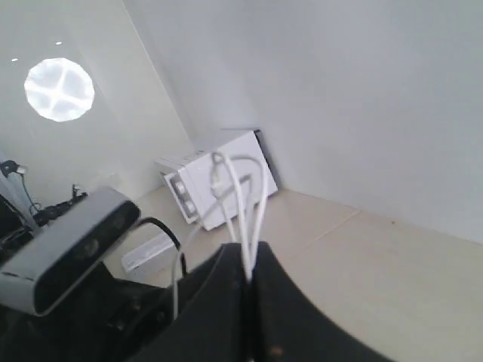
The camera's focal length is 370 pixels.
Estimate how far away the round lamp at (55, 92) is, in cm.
190.3
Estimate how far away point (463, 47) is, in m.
0.567
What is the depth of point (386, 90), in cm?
73.6
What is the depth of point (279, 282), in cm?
9.0
